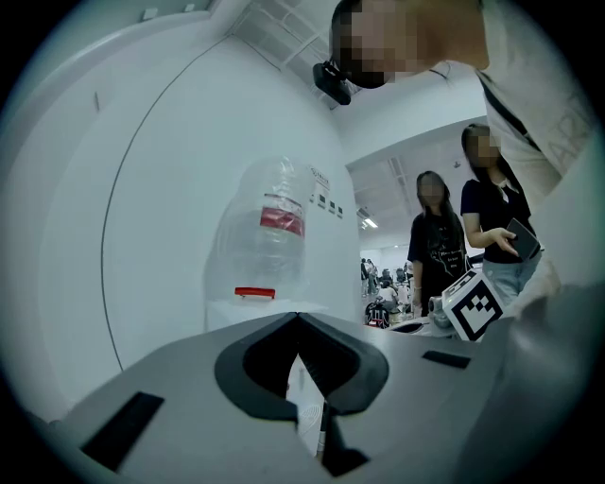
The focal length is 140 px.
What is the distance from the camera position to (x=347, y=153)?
1.55m

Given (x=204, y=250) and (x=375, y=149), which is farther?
(x=375, y=149)

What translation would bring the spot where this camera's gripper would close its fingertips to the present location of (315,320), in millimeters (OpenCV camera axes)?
(1, 1, -20)

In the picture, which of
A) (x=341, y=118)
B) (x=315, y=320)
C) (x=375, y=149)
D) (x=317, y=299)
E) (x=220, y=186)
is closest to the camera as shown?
(x=315, y=320)

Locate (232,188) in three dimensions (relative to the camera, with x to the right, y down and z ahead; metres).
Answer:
(-0.284, -0.217, 0.525)

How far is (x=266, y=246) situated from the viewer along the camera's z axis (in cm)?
40.5

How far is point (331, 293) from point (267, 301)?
69.5 centimetres

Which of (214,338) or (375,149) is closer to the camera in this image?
(214,338)

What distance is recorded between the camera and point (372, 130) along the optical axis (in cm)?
131.3

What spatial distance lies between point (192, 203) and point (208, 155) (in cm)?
21.3

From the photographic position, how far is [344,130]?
1595mm

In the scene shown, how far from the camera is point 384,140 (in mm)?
1227

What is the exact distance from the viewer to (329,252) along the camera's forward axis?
3.313 feet

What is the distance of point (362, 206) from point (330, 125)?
12.368 feet

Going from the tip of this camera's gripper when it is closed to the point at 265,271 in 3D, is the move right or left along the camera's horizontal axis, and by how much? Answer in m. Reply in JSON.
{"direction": "left", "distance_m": 0.114}

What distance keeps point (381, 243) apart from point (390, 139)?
499.7 cm

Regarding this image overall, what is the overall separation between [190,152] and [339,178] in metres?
1.24

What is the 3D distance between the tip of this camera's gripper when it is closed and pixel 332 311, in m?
1.00

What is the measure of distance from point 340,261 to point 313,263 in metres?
0.37

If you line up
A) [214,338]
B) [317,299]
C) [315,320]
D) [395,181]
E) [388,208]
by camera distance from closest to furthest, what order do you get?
[214,338] → [315,320] → [317,299] → [395,181] → [388,208]

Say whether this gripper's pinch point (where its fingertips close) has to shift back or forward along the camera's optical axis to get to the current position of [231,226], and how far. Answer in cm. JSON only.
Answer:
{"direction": "forward", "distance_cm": 32.8}

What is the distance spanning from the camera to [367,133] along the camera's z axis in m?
1.37

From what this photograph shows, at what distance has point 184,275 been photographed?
377 millimetres

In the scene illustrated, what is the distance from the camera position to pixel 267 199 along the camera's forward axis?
43.6 centimetres

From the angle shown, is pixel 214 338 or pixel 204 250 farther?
pixel 204 250

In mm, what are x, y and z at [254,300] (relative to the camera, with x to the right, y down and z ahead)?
(-138, 171, 389)

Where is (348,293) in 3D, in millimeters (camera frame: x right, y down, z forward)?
(412, 461, 1195)
